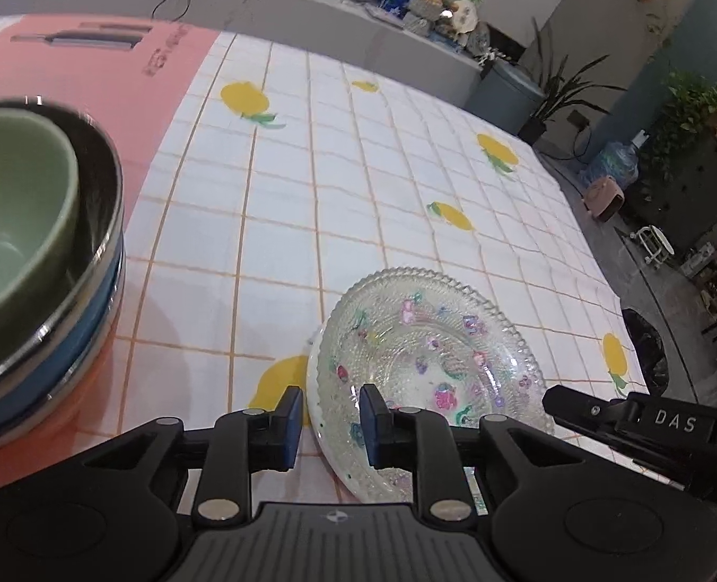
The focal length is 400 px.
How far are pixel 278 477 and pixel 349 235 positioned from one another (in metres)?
0.166

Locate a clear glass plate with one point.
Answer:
(435,355)

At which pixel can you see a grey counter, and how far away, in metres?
(281, 5), 1.100 metres

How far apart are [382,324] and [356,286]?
25 mm

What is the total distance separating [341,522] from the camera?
2.21 inches

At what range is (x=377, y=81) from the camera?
48.1 cm

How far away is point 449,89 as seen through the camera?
4.801 feet

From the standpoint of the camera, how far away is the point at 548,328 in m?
0.312

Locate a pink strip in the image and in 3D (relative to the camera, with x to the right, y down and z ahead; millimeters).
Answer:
(85, 74), at (-243, -200, 255)

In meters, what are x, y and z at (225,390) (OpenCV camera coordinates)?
(-0.060, 0.046, 0.170)

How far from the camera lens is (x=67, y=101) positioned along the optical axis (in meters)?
0.228

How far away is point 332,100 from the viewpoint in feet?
1.265

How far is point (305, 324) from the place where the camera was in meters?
0.211

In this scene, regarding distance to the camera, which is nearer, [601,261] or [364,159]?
[364,159]

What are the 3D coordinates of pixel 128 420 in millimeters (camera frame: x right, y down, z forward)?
(-97, 55, 141)

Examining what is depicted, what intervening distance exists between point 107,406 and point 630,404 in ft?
0.733

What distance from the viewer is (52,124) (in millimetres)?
93

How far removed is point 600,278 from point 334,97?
0.391 meters

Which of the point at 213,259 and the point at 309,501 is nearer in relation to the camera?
the point at 309,501

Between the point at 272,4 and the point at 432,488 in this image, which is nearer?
the point at 432,488

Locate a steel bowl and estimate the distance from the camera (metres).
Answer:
(96, 201), 0.090 metres
